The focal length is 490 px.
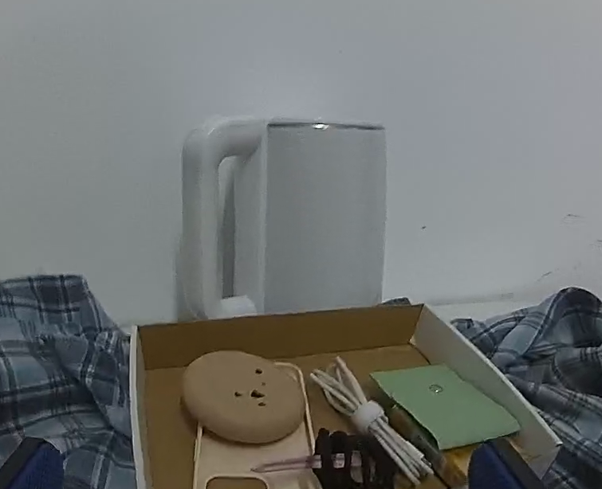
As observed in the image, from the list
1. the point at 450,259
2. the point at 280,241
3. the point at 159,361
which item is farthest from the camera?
the point at 450,259

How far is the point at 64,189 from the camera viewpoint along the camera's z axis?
0.449m

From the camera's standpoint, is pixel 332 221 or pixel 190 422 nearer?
pixel 190 422

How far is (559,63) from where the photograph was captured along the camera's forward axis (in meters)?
0.552

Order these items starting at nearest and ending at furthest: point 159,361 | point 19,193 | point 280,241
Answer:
point 159,361 < point 280,241 < point 19,193

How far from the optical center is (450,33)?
508 mm

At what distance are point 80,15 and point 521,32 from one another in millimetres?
501

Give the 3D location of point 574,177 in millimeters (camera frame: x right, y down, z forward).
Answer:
(379, -102, 603)

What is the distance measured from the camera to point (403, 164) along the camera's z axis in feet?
1.753

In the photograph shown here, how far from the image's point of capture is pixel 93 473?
233 mm

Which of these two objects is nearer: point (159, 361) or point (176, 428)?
point (176, 428)

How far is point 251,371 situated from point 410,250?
0.301 meters

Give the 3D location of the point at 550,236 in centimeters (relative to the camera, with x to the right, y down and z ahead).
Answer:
(34.3, -1.8, 61.5)

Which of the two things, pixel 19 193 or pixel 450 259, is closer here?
pixel 19 193

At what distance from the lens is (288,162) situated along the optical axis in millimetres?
376

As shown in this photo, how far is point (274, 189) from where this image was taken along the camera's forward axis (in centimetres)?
38.3

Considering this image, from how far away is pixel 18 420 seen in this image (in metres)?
0.277

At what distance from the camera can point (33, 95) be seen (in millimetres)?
416

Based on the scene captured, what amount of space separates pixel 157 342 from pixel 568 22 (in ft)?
2.067

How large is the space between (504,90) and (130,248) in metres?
0.469

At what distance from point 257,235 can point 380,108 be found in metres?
0.221

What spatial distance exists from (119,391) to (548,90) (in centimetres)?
59.6

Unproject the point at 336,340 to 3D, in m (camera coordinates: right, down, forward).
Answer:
(0.028, 0.076, 0.384)
